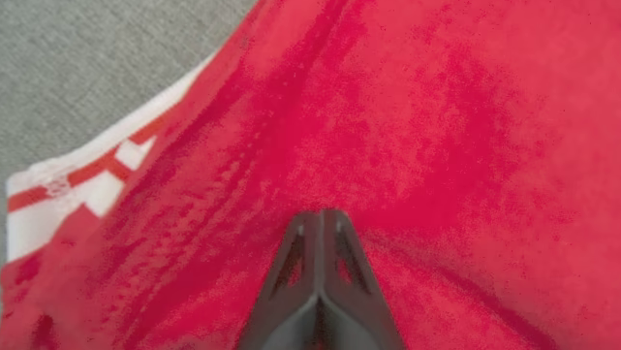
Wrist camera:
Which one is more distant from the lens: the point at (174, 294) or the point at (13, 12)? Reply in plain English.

Between the point at (174, 294) and the point at (13, 12), the more distant from the lens is the point at (13, 12).

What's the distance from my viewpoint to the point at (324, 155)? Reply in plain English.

The point at (324, 155) has a depth from the camera of 11.1 cm.

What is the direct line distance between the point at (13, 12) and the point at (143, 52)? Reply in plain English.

distance from the point at (13, 12) to the point at (143, 52) is roughly 3.9 cm

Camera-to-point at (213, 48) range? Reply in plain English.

In this image, the depth of the point at (213, 48) is roughly 12.5 cm.

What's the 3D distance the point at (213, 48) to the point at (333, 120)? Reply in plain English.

distance from the point at (213, 48) to the point at (333, 120) is roughly 4.0 cm

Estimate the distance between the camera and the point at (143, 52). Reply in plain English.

The point at (143, 52) is at a depth of 12.5 cm.

